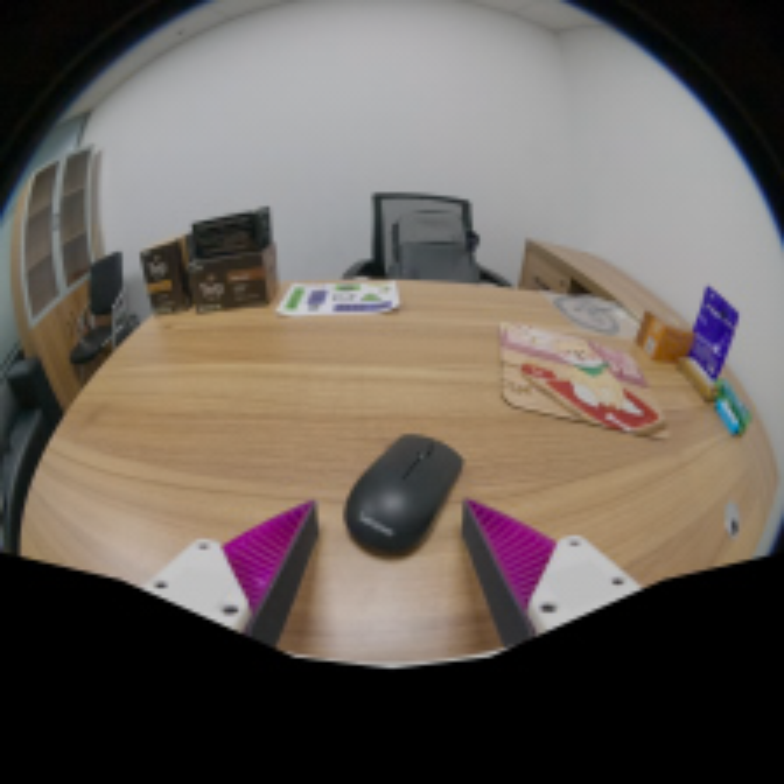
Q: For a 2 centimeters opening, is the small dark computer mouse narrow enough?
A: no
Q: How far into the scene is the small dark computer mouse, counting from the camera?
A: The small dark computer mouse sits about 18.3 centimeters away.
